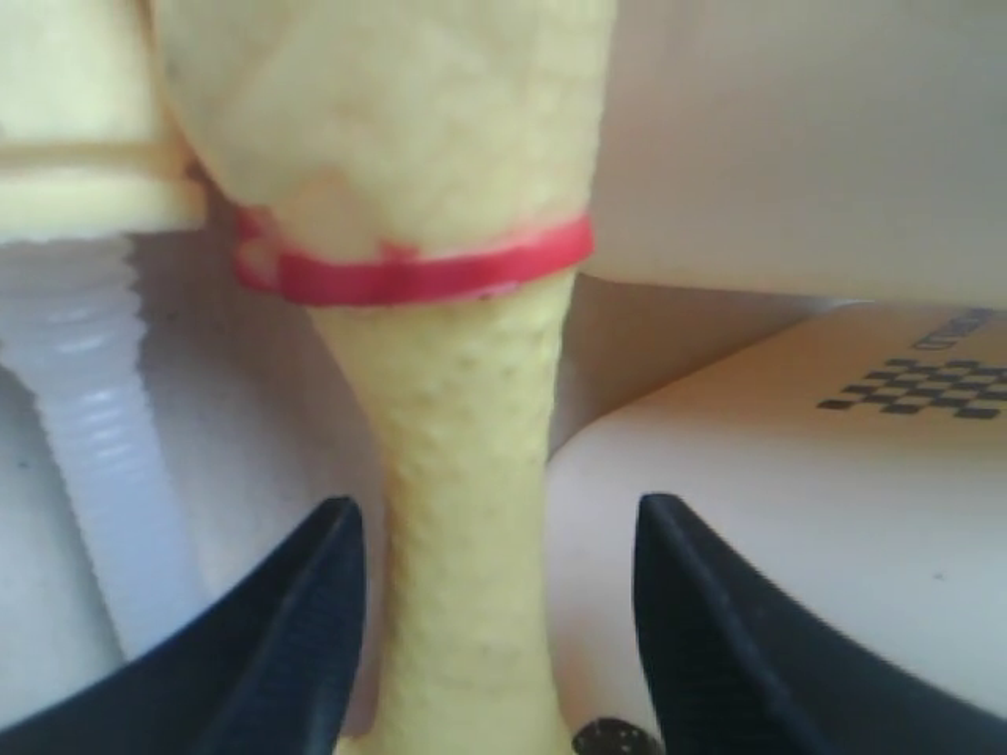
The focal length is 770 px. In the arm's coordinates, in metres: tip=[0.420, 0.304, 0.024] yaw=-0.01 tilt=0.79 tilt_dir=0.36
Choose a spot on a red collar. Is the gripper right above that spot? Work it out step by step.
Red collar: pixel (413, 269)
Where the gripper would land: (498, 550)
Error right in the image ≈ -0.026 m
Error up in the image ≈ 0.043 m
Image right, in the arm's axes = (cos(yaw), sin(yaw)) = (cos(-0.01), sin(-0.01)) = (1.000, -0.010)
Image up, in the arm's axes = (-sin(yaw), cos(yaw)) = (0.010, 1.000)
Move = error right × image right + error up × image up = -0.026 × (1.000, -0.010) + 0.043 × (0.010, 1.000) = (-0.026, 0.043) m
Target = tip + move = (0.420, 0.304) + (-0.026, 0.043) = (0.394, 0.347) m
Distance to move = √((-0.026)² + 0.043²) = 0.050 m
Lined up (within 0.02 m)? 0.050 ≥ 0.02, so no
